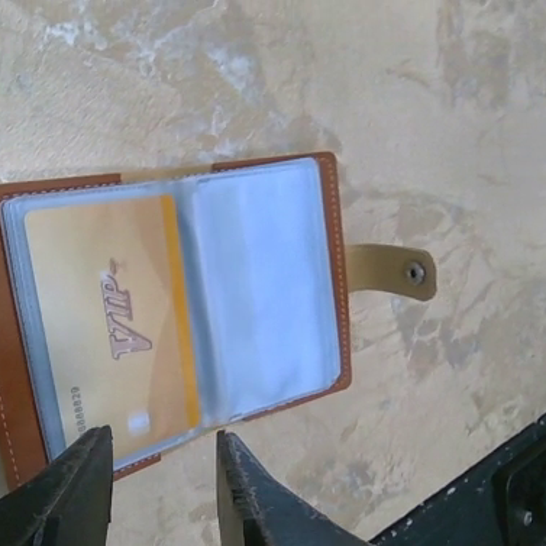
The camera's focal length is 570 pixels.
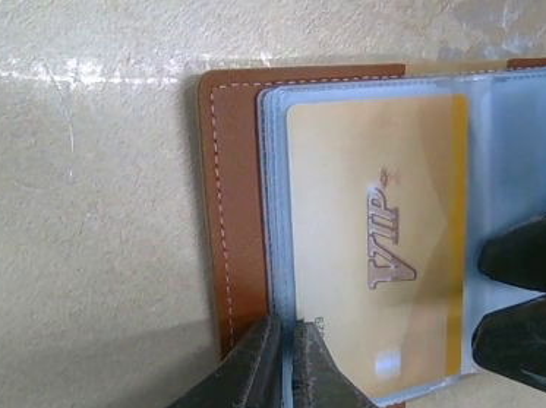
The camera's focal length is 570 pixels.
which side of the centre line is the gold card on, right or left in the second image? right
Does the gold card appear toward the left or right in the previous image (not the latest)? left
